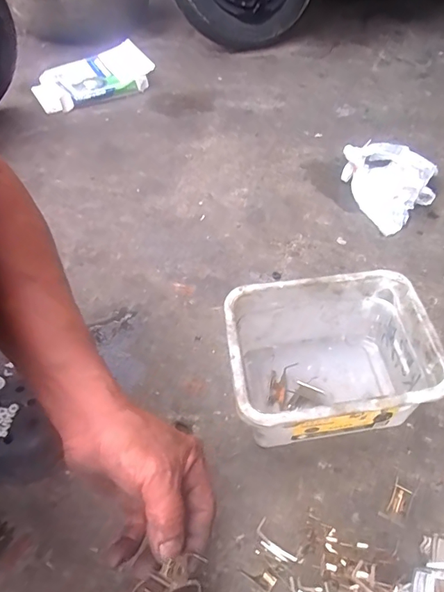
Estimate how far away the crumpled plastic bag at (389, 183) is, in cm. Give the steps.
Opposite edges: (341, 174), (437, 174)
Real size: about 15.1 cm
Size in the image = 437 - 341 = 96 px
Focal length: about 430 px
Distance = focal length * real size / size in the image = 430 * 15.1 / 96 = 67.6 cm
